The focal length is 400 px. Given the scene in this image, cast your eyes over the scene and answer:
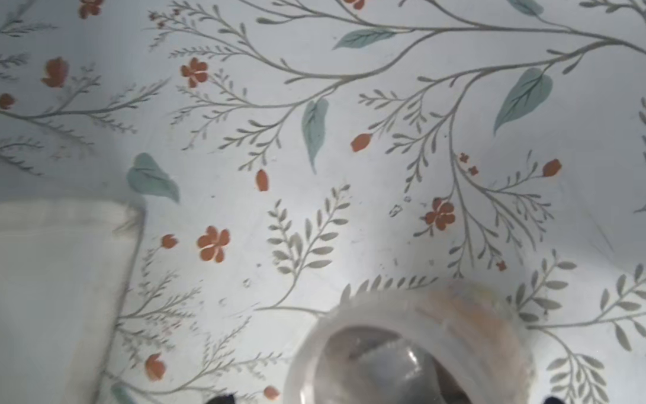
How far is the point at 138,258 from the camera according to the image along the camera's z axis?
0.210 metres

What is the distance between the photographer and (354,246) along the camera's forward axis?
7.07 inches

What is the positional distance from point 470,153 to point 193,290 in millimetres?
140

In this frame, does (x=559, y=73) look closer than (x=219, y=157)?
Yes

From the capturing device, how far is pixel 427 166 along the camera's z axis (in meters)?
0.172

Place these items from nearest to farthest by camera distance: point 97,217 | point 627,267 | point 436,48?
1. point 627,267
2. point 436,48
3. point 97,217

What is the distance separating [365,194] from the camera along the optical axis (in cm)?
18.0

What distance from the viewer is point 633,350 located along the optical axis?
141 mm

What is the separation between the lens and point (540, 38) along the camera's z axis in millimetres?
161

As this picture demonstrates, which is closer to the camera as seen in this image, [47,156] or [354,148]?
[354,148]

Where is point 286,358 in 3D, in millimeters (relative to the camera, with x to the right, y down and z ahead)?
(-14, 64, 183)

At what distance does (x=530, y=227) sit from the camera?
157mm

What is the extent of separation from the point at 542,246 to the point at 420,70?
0.296ft

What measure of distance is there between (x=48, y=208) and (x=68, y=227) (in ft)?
0.038

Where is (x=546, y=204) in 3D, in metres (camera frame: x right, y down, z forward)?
(0.095, 0.001, 0.155)

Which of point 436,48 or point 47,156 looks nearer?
point 436,48

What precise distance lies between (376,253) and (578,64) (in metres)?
0.117

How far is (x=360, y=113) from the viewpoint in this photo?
184 millimetres

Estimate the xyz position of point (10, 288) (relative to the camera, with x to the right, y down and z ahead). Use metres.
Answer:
(-0.117, 0.031, 0.177)

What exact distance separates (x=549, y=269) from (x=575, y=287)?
1.2 cm

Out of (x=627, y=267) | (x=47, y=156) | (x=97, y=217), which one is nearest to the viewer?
(x=627, y=267)

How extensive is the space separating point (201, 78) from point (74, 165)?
0.254 feet

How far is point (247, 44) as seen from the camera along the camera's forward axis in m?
0.203
